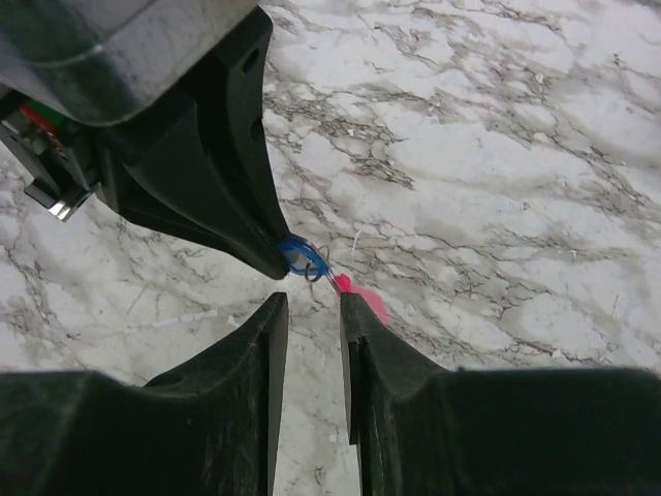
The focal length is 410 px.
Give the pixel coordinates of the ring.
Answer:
[317,265]

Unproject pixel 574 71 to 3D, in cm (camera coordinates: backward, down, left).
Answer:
(-41.9, -18.5, -25.3)

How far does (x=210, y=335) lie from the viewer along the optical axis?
36.4 cm

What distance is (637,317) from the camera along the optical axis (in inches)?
13.01

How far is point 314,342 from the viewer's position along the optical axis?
35.2cm

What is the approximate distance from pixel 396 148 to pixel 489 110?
10.5 cm

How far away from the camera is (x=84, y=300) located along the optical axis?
38.9 cm

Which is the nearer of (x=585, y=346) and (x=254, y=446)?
(x=254, y=446)

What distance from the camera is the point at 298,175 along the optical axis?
41.1 cm

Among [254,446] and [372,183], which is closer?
[254,446]

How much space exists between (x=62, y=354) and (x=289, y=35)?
0.417 metres

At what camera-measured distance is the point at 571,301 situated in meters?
0.341

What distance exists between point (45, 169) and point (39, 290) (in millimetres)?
355

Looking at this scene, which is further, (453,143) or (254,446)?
(453,143)

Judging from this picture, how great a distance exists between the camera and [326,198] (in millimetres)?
398

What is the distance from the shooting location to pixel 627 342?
0.325 meters

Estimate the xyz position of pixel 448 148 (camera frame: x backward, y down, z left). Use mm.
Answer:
(-403, -101, -116)

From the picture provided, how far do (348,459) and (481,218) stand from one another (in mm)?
237
